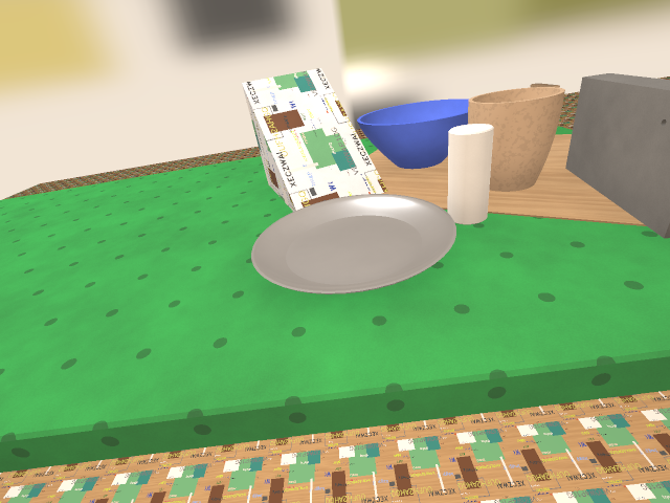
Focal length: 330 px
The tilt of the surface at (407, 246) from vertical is 90 deg.
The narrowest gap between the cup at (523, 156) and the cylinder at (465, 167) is 3.6 cm.
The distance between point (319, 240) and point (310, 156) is 13.0 cm.
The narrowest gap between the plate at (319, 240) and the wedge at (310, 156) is 1.6 cm.
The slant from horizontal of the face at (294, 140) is 41 deg.
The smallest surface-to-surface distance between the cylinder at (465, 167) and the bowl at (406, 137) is 9.0 cm.
